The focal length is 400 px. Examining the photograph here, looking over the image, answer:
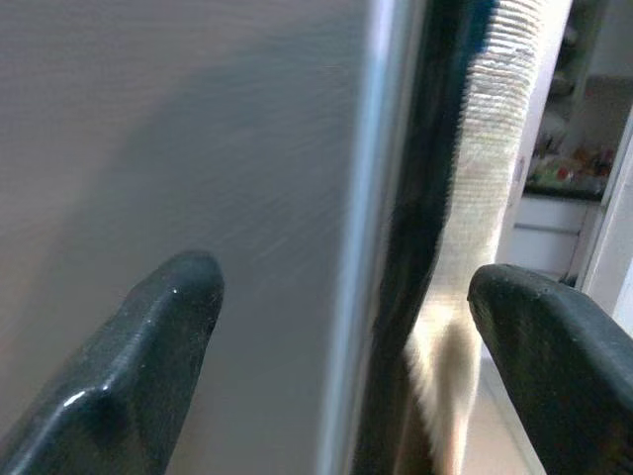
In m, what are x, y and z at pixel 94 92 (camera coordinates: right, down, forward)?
(-0.057, -0.037, 0.102)

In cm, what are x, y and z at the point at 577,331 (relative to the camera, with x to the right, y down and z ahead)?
(4.3, 1.5, 6.7)

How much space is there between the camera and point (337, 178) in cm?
10.8

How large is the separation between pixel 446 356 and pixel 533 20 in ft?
0.30

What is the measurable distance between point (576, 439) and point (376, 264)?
0.06 metres

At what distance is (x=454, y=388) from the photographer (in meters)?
0.12

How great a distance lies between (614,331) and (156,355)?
77mm

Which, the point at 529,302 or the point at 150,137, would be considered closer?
the point at 529,302

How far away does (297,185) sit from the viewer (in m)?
0.11

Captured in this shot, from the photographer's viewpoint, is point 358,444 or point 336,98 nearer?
point 336,98

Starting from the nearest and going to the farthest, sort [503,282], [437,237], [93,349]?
[93,349], [503,282], [437,237]

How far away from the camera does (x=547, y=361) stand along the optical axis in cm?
7.0

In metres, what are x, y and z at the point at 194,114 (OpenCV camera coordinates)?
(-0.032, -0.031, 0.103)

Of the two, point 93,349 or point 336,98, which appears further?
point 336,98

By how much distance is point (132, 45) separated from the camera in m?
0.10

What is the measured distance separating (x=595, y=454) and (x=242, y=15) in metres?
0.11

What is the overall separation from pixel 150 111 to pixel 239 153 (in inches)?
0.98

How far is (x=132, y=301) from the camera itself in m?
0.07

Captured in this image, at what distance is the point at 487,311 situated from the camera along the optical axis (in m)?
0.09

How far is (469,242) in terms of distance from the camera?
117 millimetres

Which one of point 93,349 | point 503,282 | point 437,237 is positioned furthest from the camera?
point 437,237

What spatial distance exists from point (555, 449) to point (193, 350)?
69mm

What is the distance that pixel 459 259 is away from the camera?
0.12 meters
